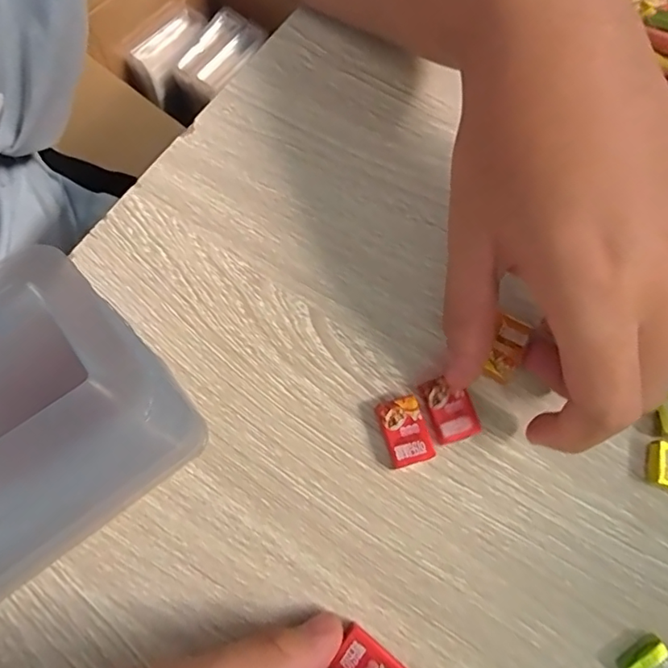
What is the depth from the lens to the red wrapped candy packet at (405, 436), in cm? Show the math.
Edges: (394, 397), (416, 463)
Actual size parallel to the image plane ≈ 2.8 cm
Size in pixels = √((416 - 394)² + (463 - 397)²) = 70 px
Focal length ≈ 530 px
Depth = focal length · actual size / size in pixels = 530 · 2.8 / 70 = 21.2 cm
